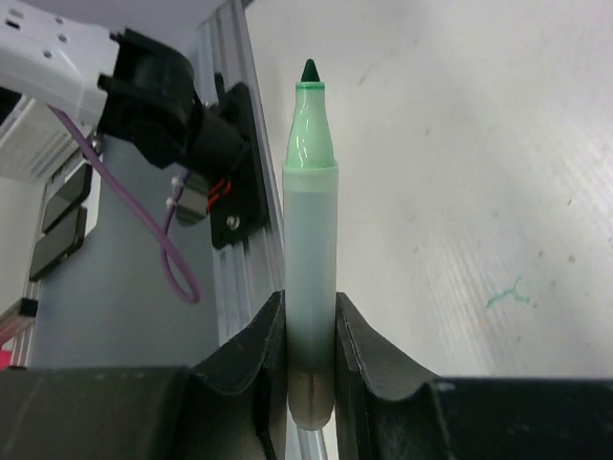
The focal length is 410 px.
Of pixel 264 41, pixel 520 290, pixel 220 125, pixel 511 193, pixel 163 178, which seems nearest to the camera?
pixel 520 290

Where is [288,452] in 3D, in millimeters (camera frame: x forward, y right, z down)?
(287, -12, 156)

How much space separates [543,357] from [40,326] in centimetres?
69.8

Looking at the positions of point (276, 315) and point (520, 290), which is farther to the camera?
point (520, 290)

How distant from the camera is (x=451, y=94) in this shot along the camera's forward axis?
11.95 inches

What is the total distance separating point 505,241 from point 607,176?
6.3cm

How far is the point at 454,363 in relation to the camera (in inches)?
9.50

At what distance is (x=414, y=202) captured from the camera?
0.294m

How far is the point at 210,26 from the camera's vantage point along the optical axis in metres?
0.598

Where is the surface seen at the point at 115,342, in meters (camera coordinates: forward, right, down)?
(0.486, -0.225, 0.132)

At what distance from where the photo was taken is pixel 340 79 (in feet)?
1.278

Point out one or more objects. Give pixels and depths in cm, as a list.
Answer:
- pale green pen [311, 225]: 9.8 cm

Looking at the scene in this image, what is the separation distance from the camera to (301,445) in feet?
0.932

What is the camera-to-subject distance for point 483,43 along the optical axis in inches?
11.80

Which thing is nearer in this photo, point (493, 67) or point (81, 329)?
point (493, 67)

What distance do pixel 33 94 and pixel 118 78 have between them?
64mm

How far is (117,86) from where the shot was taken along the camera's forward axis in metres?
0.309

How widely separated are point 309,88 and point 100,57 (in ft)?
0.931
